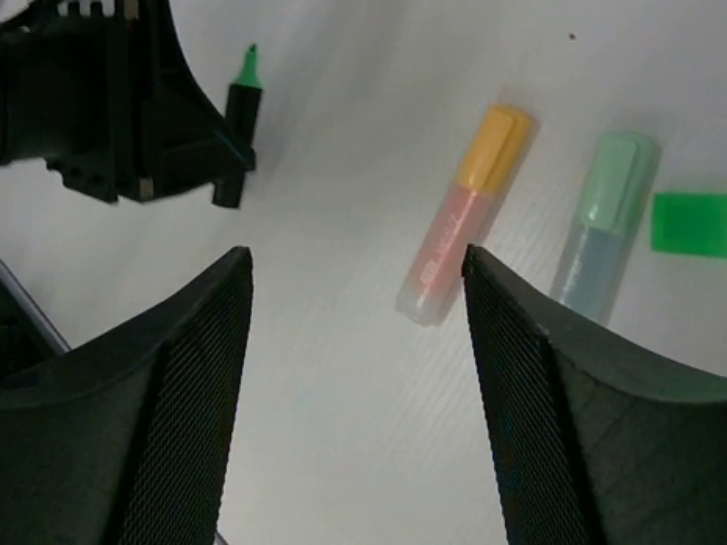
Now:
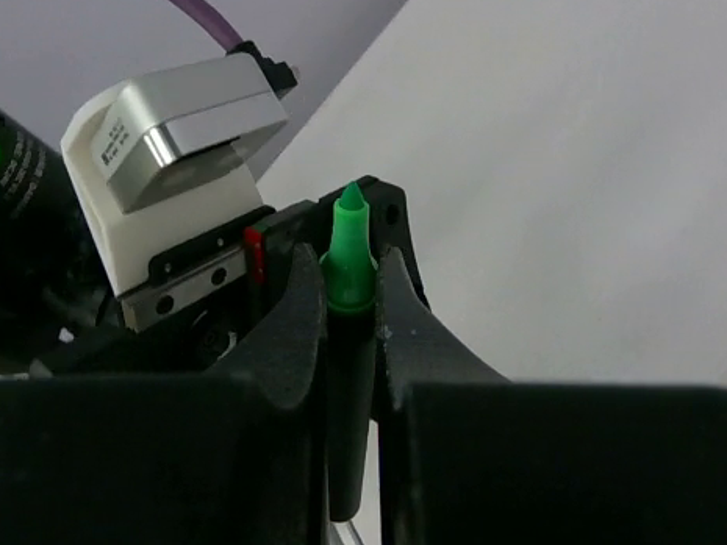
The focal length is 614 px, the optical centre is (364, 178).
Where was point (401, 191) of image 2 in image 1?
moved
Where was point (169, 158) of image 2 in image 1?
moved
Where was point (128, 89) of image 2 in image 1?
moved
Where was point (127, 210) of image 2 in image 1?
moved
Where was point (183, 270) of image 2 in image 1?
moved
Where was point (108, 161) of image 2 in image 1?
moved
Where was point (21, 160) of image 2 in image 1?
moved
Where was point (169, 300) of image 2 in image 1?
moved
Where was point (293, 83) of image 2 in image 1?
moved
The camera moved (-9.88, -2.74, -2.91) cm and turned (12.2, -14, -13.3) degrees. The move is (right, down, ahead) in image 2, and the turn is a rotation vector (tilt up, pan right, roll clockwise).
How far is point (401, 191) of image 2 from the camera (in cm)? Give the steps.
Match in image 1: it moved, so can't triangulate
Depth: about 22.7 cm
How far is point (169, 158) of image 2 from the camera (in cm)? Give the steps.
Match in image 1: it moved, so can't triangulate
Depth: about 14.8 cm
